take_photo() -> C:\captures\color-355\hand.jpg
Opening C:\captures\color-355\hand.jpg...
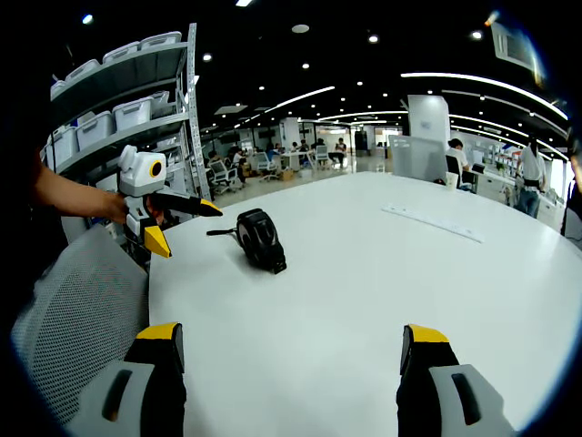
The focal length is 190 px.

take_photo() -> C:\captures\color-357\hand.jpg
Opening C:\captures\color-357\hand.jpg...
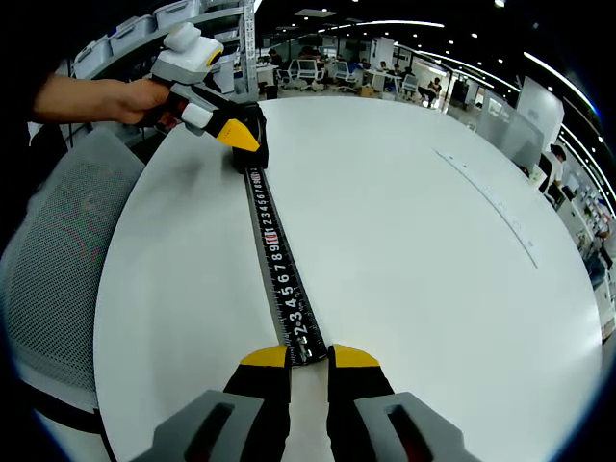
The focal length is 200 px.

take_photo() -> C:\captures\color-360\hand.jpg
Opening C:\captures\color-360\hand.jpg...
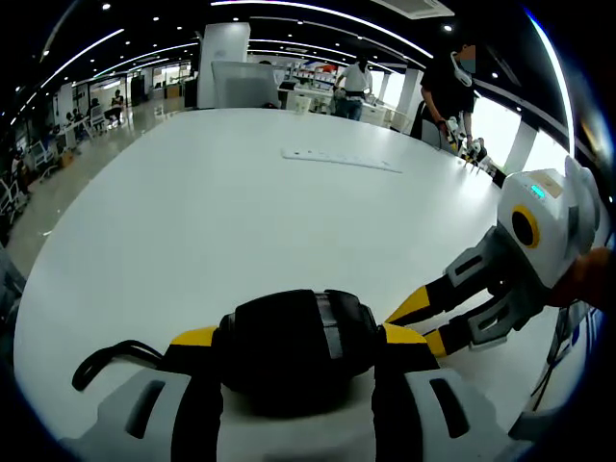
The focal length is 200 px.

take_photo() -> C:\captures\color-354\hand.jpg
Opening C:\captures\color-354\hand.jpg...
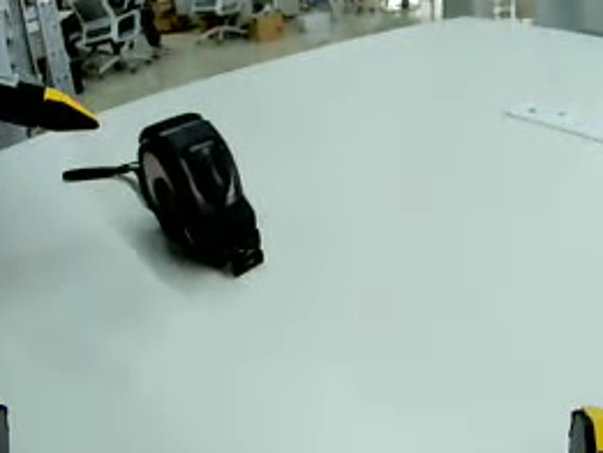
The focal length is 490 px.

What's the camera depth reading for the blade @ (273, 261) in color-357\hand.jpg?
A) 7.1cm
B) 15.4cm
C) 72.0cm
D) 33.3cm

B) 15.4cm

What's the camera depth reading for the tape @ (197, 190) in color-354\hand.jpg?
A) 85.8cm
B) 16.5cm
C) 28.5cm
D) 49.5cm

C) 28.5cm

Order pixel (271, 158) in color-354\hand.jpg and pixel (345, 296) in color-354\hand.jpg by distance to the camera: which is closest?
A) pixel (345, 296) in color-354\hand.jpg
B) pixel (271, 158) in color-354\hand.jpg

A) pixel (345, 296) in color-354\hand.jpg

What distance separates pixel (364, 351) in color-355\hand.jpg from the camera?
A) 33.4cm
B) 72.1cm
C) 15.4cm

C) 15.4cm

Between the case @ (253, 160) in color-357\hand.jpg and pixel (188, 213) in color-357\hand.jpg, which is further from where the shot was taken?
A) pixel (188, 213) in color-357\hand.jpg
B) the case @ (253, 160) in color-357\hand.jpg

B) the case @ (253, 160) in color-357\hand.jpg

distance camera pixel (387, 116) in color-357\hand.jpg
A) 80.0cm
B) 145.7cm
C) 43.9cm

C) 43.9cm

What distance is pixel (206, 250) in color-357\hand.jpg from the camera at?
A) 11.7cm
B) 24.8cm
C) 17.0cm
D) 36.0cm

C) 17.0cm

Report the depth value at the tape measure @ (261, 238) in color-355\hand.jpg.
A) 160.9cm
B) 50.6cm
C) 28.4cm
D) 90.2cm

C) 28.4cm

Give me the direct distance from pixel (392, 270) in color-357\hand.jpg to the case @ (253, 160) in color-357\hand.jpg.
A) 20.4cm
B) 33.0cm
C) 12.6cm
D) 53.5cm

A) 20.4cm

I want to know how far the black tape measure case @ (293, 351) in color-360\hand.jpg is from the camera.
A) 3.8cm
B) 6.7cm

B) 6.7cm

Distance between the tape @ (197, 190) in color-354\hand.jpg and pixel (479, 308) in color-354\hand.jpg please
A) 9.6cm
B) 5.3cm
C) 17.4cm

C) 17.4cm

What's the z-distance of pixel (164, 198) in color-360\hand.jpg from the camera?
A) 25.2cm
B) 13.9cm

A) 25.2cm

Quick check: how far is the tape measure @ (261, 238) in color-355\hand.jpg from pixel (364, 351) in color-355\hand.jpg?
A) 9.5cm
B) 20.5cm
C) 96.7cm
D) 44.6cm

B) 20.5cm

